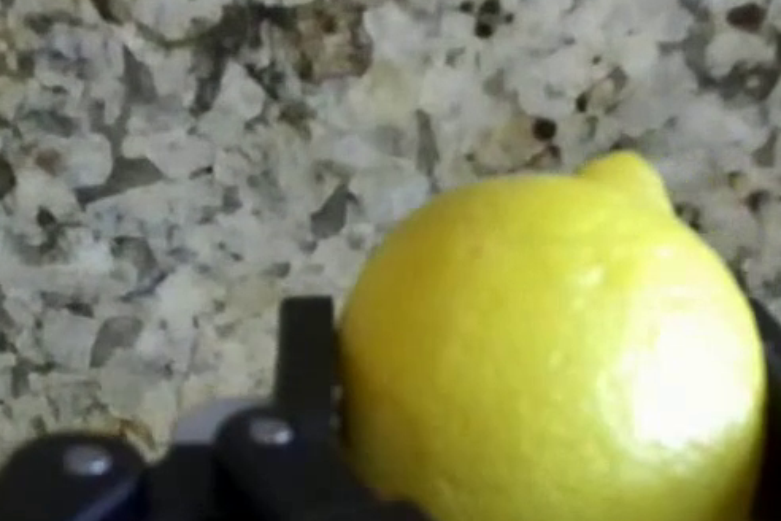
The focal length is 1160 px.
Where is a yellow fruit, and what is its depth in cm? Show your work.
Pixel: (548, 324)
Endpoints: (343, 383), (764, 383)
Apparent span = 764 - 343 = 421 px
Physical span ≈ 5.2 cm
Depth = focal length · physical span / apparent span = 1160 · 5.2 / 421 = 14.3 cm
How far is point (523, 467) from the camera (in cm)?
13.2
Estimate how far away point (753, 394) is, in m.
0.142
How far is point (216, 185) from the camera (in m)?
0.228
